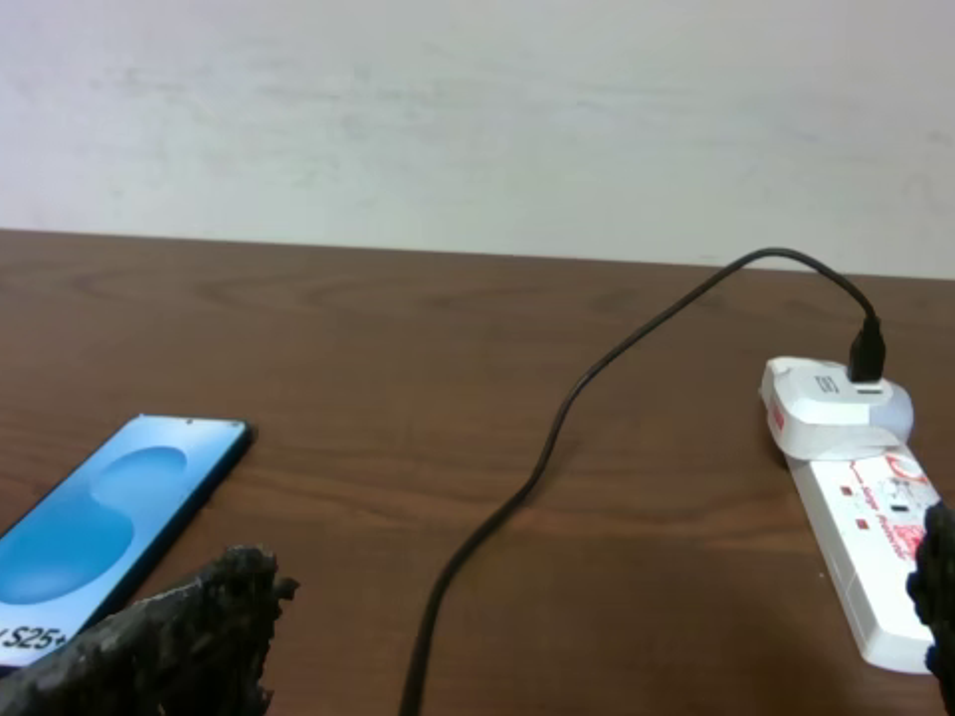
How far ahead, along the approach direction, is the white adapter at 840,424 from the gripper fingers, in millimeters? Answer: 206 mm
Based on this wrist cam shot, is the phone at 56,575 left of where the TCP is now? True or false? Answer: True
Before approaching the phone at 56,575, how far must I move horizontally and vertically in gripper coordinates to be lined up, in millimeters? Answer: 222 mm left, 129 mm down
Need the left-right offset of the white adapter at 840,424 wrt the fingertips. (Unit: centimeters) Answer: 13.2 cm right
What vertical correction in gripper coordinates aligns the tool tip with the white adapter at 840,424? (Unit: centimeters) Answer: 9.3 cm down
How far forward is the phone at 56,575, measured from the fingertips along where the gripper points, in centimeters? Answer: 13.7 cm
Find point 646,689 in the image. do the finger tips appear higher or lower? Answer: Higher
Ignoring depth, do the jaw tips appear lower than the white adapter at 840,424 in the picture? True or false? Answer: True
